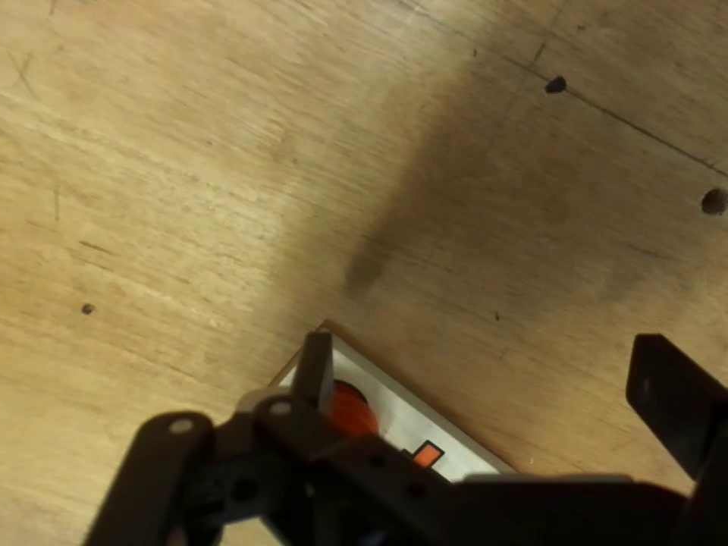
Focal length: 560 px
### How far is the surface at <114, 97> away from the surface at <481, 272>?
13.5 cm.

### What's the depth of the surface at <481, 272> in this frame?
19.8 cm.

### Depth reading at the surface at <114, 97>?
18.1 cm.

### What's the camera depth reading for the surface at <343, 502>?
8.9 cm.

